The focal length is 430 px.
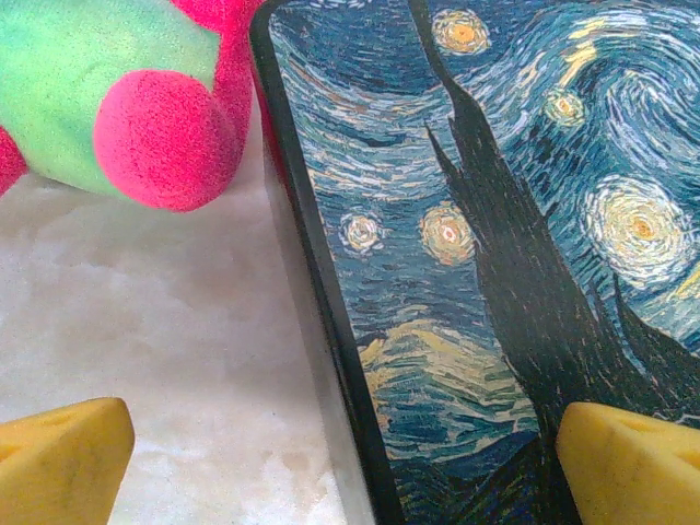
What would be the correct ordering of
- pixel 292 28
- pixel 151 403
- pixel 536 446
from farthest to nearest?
pixel 151 403
pixel 292 28
pixel 536 446

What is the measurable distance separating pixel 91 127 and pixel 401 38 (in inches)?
3.79

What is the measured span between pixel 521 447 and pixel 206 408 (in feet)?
0.38

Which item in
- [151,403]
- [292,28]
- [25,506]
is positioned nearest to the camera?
[25,506]

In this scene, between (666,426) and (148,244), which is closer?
(666,426)

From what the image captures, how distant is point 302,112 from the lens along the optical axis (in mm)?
108

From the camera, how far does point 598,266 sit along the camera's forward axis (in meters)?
0.11

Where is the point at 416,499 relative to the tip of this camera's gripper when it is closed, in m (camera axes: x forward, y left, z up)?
(-0.008, -0.014, -0.012)

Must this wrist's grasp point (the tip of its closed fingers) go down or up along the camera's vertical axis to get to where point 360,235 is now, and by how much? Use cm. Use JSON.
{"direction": "up", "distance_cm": 4.1}

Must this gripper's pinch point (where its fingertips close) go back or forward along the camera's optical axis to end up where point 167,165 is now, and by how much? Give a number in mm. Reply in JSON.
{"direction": "forward", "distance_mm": 21}

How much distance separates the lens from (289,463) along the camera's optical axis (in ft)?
0.53

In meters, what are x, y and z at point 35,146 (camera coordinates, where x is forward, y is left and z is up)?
(0.134, 0.097, 0.038)

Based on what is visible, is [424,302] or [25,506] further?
[424,302]

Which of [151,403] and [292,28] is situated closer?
[292,28]

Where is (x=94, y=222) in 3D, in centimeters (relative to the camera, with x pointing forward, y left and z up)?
(17.8, 10.3, 1.8)

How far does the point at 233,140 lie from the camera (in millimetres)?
135

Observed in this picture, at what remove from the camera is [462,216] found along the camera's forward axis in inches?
4.16

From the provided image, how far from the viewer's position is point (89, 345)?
0.16 metres

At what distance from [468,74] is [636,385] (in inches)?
3.53

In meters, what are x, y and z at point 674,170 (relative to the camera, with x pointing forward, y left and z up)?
(0.119, -0.093, 0.027)

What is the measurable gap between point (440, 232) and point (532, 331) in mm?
31

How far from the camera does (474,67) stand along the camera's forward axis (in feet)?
0.39

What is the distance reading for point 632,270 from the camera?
4.25 inches

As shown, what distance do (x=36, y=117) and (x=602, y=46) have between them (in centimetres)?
17.5

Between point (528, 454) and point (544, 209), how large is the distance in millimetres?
59

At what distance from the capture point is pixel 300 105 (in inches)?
4.25

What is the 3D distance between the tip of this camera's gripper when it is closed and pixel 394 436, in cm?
1.1
